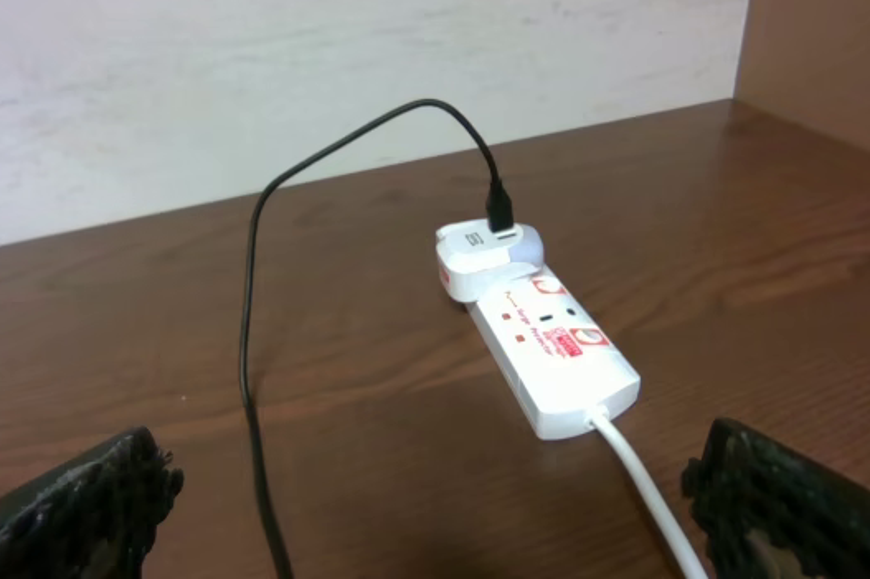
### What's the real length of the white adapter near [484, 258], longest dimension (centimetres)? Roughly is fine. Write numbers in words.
Seven centimetres.

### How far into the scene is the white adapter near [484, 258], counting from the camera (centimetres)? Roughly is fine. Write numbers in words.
Thirty-five centimetres.

